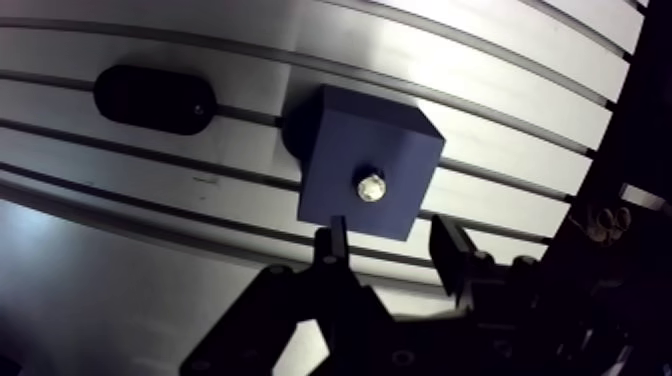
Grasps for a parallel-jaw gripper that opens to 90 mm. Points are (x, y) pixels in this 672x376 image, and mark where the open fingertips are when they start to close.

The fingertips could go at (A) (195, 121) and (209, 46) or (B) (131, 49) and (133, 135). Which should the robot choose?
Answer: B

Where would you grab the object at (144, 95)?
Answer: [[132, 135], [160, 50]]

